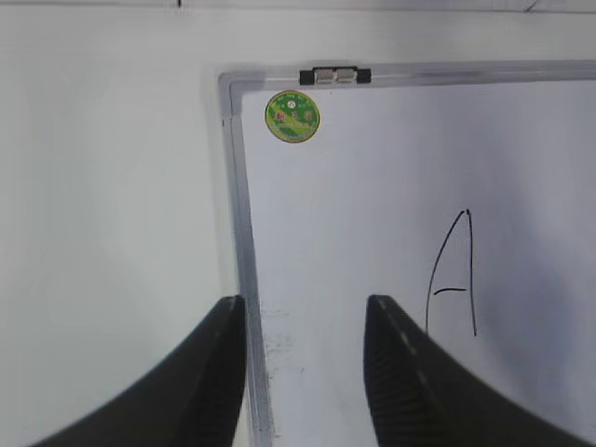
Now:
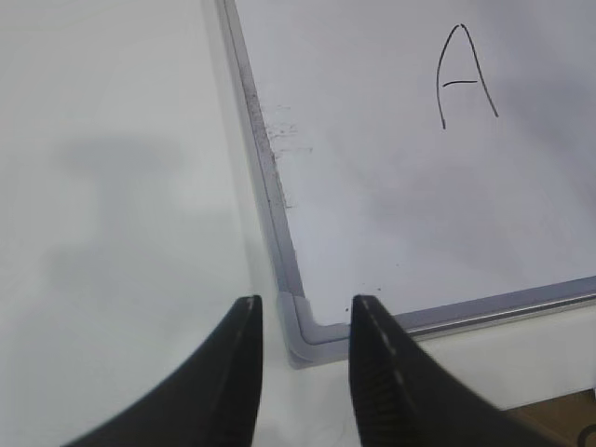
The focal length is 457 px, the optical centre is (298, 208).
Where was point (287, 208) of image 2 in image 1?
[275, 436]
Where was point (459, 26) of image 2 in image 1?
[464, 212]
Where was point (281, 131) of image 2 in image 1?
[277, 345]
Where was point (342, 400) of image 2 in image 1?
out of view
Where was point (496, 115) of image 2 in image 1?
[475, 335]
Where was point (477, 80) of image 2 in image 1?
[466, 288]
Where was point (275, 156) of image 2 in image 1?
[269, 376]
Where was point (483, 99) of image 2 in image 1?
[468, 313]
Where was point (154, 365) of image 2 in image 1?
out of view
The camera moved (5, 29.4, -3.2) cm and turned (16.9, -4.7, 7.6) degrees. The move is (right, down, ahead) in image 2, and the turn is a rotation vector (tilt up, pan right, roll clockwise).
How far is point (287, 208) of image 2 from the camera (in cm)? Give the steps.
Same point in image 1: (275, 436)
Lens distortion: small
Corrected for the turn = (275, 436) rotated by (-16.9, 4.7, -7.6) degrees = (360, 639)
Shift in y = 639 − 208 = 431 px
Pixels from centre = 639 − 208 = 431 px
Depth = (focal length × move down − pixels from centre × move ahead) ÷ shift = (457 × 29.4 − 431 × (-3.2)) ÷ 431 = (13435.8 − (-1379.2)) ÷ 431 = 14815 ÷ 431 = 34.4 cm
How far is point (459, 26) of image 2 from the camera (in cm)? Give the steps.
Same point in image 1: (464, 212)
Lens distortion: small
Corrected for the turn = (464, 212) rotated by (-16.9, 4.7, -7.6) degrees = (524, 326)
Shift in y = 326 − 26 = 300 px
Pixels from centre = 326 − 208 = 118 px
Depth = (focal length × move down − pixels from centre × move ahead) ÷ shift = (457 × 29.4 − 118 × (-3.2)) ÷ 300 = (13435.8 − (-377.6)) ÷ 300 = 13813.4 ÷ 300 = 46.0 cm
